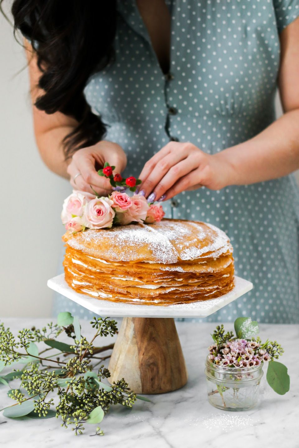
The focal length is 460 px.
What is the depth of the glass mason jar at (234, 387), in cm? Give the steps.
Edge pixels: (204, 373), (263, 373)
Real size ≈ 9.1 cm
Size in pixels = 263 − 204 = 59 px
Distance from the camera = focal length × real size ÷ size in pixels = 460 × 9.1 ÷ 59 = 70.9 cm
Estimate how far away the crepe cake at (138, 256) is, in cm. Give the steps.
Edge pixels: (63, 268), (232, 257)
Real size ≈ 27.3 cm
Size in pixels = √((232 − 63)² + (268 − 257)²) = 169 px
Distance from the camera = focal length × real size ÷ size in pixels = 460 × 27.3 ÷ 169 = 74.3 cm
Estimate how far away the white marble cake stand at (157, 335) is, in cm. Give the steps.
Edge pixels: (47, 285), (252, 286)
Real size ≈ 35.7 cm
Size in pixels = √((252 − 47)² + (286 − 285)²) = 205 px
Distance from the camera = focal length × real size ÷ size in pixels = 460 × 35.7 ÷ 205 = 80.1 cm
